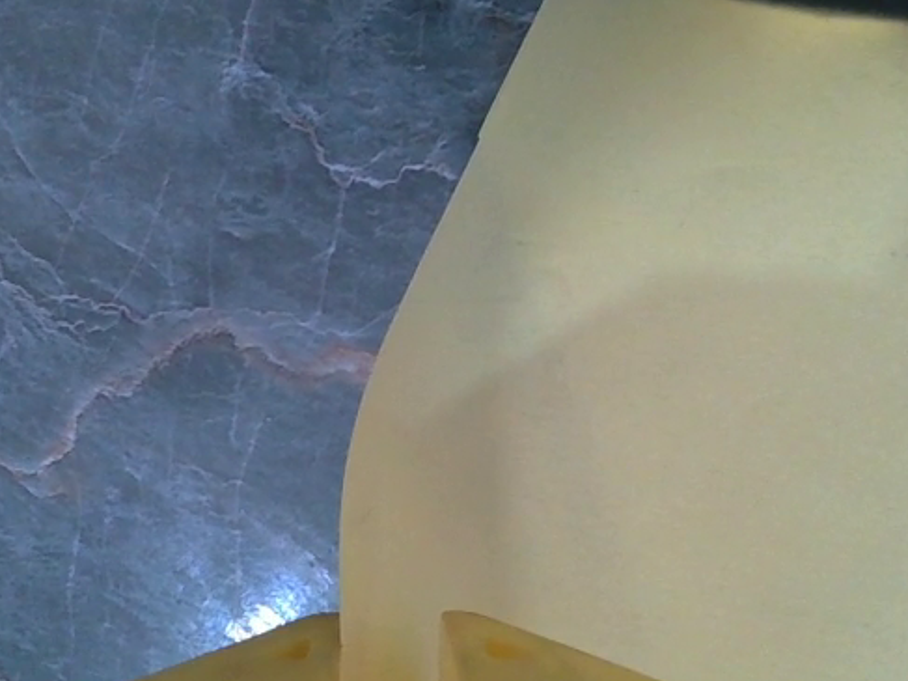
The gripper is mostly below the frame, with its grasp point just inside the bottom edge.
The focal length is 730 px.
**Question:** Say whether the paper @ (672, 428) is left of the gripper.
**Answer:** no

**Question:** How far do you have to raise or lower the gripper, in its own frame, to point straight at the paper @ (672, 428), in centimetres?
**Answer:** Move the gripper 2.0 cm up.

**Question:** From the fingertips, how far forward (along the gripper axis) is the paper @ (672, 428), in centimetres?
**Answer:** The paper @ (672, 428) is 2.2 cm ahead.

